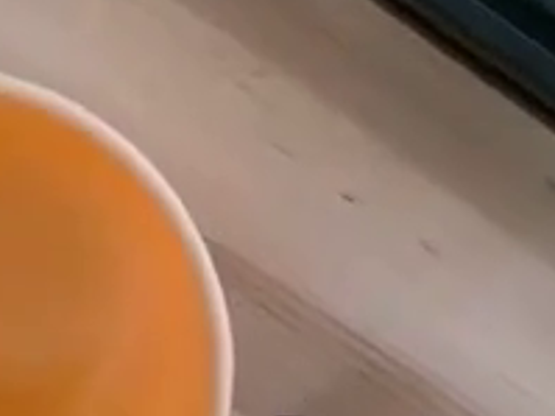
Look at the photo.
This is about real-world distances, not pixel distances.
How far do you reckon the point at (358, 73) is from the point at (257, 291)?
5.7 cm.
is the camera less than 40 cm away from the point at (439, 378)
Yep.
Camera distance of the point at (358, 73)?
22.5 cm.
Quick one: depth of the point at (257, 291)?
22.1 cm.
